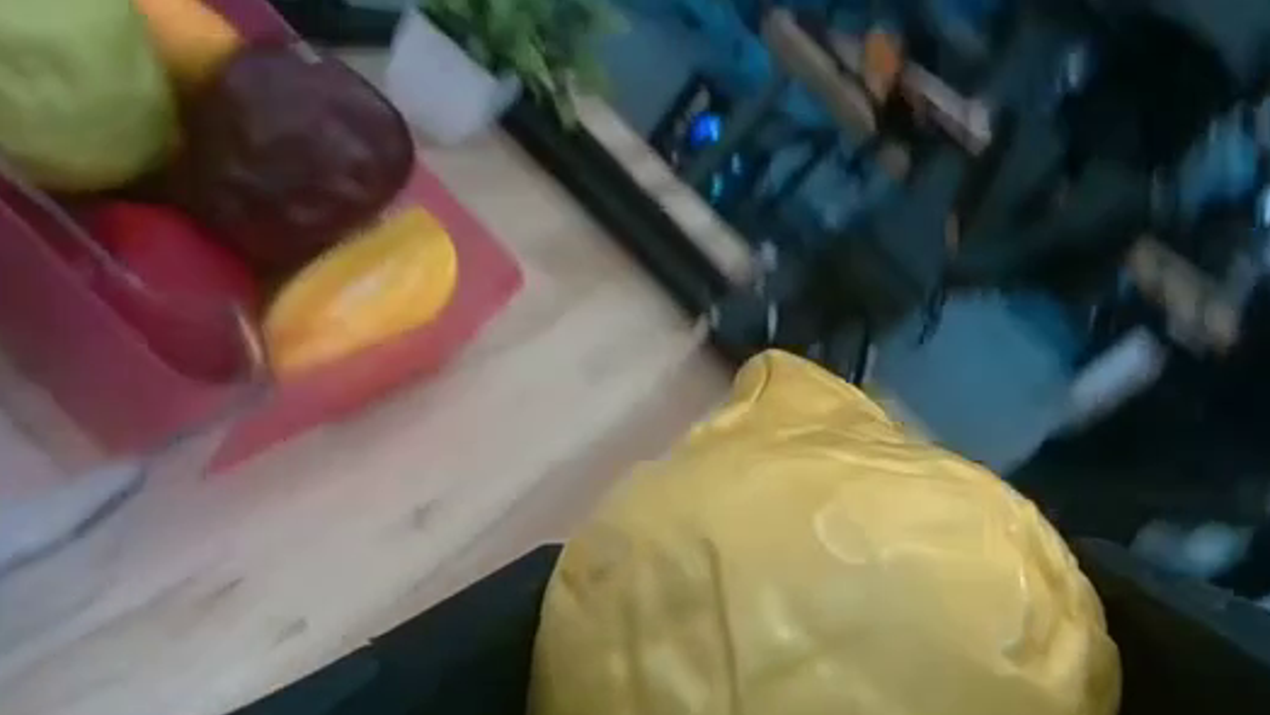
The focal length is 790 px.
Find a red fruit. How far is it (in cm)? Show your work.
Pixel: (192, 289)
Opposite edges: (98, 207), (249, 358)
Apparent size = √((249 − 98)² + (358 − 207)²) = 214 px
True size ≈ 7.7 cm
Depth = focal length × true size / apparent size = 790 × 7.7 / 214 = 28.4 cm
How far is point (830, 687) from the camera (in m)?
0.070
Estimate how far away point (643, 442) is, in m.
0.490
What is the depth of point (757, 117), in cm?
190.6
